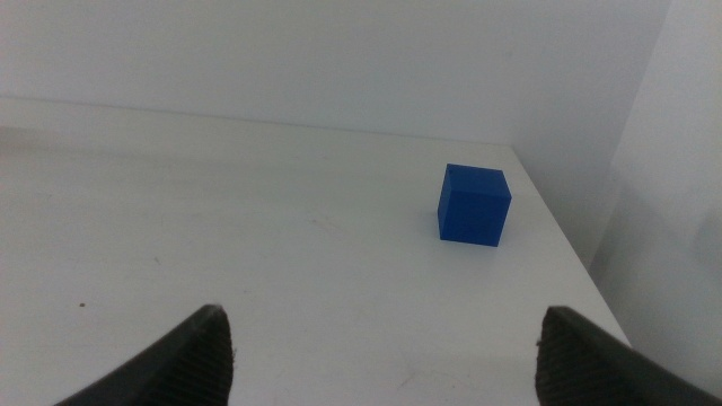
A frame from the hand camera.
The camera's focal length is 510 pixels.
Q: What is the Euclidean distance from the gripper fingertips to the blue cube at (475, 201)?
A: ~0.326 m.
